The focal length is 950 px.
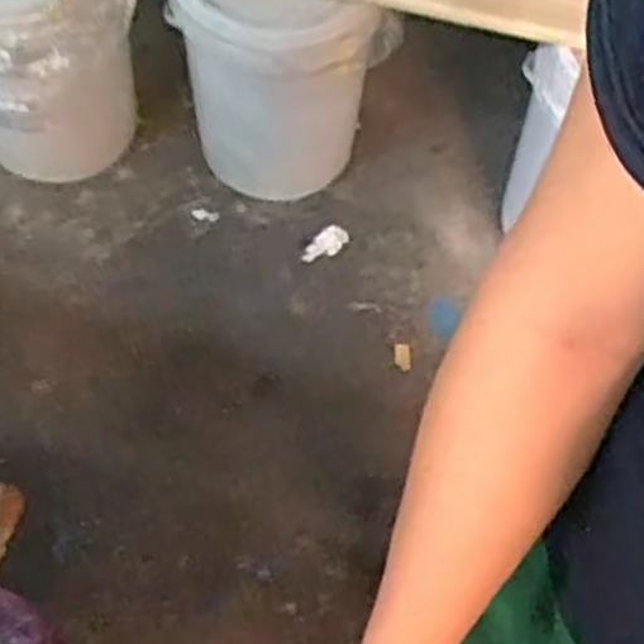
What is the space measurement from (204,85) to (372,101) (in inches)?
10.99

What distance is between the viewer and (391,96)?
1.530 m

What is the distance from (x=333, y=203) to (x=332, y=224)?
4.1cm

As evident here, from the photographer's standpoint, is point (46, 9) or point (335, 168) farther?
point (335, 168)

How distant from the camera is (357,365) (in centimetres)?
145.7

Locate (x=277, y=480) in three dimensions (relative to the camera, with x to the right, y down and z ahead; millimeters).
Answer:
(-65, 234, 1391)

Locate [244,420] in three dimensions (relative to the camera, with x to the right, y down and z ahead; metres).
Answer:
(-0.114, 0.147, 1.404)

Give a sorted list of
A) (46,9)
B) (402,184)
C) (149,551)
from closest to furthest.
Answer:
(46,9) < (149,551) < (402,184)

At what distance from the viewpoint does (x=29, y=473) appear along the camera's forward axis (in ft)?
4.261

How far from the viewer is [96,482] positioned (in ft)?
4.365

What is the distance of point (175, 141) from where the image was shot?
5.106 feet

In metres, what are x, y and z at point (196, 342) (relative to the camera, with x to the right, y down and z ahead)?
(-0.188, 0.033, 1.444)

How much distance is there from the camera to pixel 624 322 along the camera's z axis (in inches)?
14.48

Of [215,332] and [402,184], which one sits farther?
[402,184]

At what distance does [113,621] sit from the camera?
114.0 centimetres

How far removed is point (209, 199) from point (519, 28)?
22.36 inches

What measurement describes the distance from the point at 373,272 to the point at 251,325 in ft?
0.700

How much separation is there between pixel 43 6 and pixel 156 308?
0.440 meters

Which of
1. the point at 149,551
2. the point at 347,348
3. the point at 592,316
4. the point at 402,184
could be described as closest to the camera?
the point at 592,316

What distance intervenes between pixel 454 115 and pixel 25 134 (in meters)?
0.675

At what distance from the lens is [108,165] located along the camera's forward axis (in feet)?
5.005

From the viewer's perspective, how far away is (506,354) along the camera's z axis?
379 mm

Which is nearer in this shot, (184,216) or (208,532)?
(208,532)
